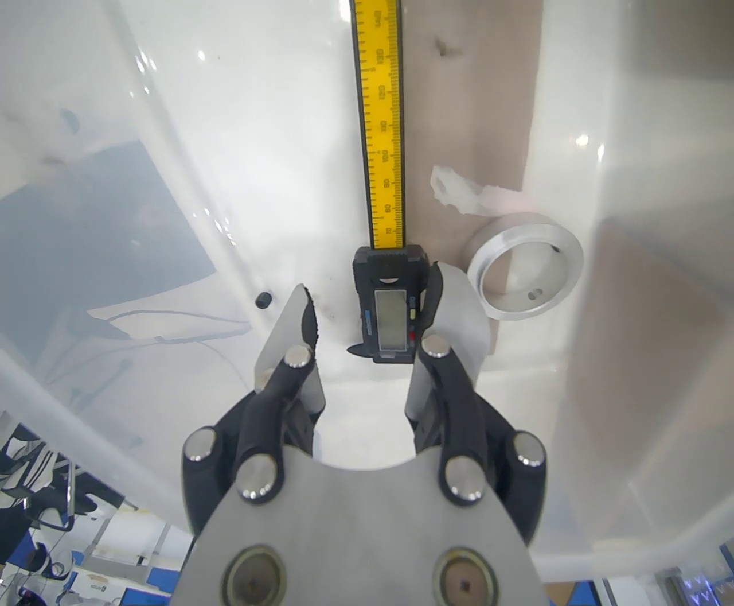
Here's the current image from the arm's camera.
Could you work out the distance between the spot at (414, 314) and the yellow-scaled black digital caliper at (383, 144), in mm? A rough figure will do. 66 millimetres
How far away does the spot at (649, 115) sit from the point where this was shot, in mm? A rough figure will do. 85 millimetres
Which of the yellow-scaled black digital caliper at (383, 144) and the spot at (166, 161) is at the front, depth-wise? The yellow-scaled black digital caliper at (383, 144)
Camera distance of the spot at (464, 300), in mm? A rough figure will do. 100 millimetres
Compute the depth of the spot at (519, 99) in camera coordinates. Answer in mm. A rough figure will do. 94 millimetres
